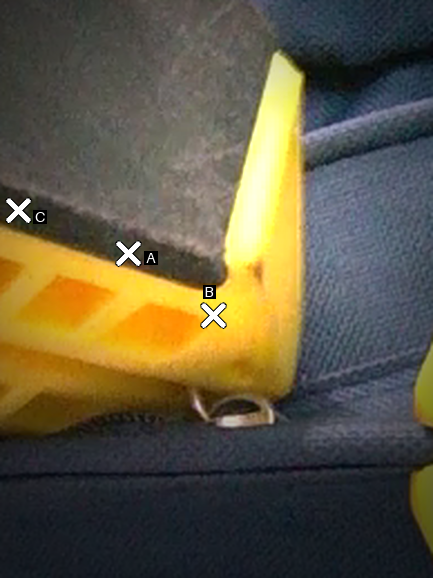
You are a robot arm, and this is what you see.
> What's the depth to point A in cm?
8.4 cm.
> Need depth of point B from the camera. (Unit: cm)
9.6 cm.
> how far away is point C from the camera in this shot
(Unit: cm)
7.7 cm.
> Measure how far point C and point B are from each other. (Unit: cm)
2.7 cm.
